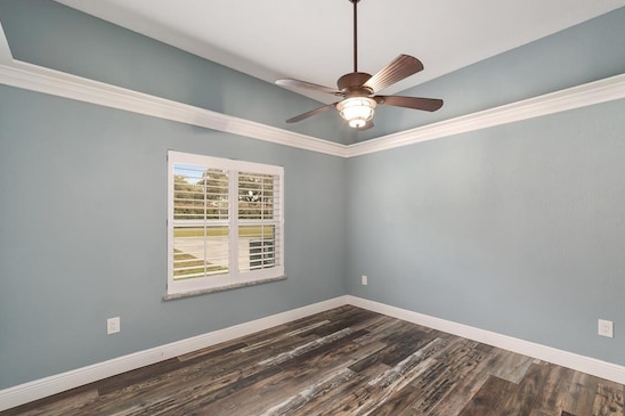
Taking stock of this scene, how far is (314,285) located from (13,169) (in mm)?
3093

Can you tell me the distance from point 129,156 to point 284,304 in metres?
2.29

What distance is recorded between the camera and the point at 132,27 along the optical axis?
9.62 ft

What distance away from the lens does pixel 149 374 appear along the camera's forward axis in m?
2.73

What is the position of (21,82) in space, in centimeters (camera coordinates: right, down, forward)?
(-208, -90, 243)

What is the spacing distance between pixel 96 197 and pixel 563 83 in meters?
4.18

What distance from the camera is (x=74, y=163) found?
2628 mm

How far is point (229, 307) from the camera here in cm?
341

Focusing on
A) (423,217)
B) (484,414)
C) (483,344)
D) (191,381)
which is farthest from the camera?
(423,217)

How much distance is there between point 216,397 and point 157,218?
1.62 metres

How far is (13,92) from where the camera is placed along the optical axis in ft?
7.93

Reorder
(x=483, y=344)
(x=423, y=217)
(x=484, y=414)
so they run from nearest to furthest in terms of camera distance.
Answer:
1. (x=484, y=414)
2. (x=483, y=344)
3. (x=423, y=217)

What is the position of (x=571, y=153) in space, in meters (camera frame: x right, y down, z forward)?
(2.28, -0.48, 2.64)

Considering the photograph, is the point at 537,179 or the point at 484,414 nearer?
the point at 484,414

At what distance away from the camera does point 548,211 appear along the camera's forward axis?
2.76m

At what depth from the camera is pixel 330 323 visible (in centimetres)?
380

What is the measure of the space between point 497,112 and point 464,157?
536 millimetres

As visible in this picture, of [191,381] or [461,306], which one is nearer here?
[191,381]

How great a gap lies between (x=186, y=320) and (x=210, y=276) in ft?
1.53

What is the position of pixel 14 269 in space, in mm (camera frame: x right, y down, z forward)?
(-2121, 444, 2386)

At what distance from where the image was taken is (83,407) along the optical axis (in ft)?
7.55

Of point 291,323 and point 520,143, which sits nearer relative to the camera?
point 520,143

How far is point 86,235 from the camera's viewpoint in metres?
2.65
